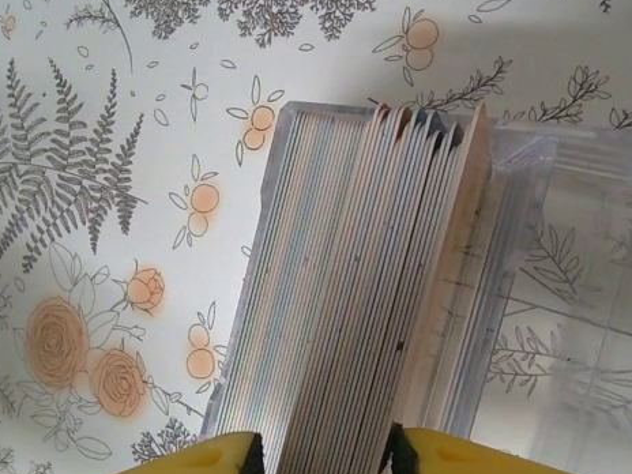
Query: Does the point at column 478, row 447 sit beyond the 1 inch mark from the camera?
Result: yes
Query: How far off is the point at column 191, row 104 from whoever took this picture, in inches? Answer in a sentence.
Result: Along the camera's viewing axis, the point at column 191, row 104 is 8.2 inches out.
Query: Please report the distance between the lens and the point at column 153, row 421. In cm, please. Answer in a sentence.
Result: The camera sees the point at column 153, row 421 at a depth of 20.3 centimetres.
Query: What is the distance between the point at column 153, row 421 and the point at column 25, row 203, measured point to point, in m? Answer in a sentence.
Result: distance from the point at column 153, row 421 to the point at column 25, row 203 is roughly 0.122 metres
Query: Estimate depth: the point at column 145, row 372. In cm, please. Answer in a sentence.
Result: Looking through the camera, the point at column 145, row 372 is about 20.7 centimetres away.
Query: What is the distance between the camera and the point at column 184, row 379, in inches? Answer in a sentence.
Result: The z-distance from the camera to the point at column 184, row 379 is 7.8 inches.
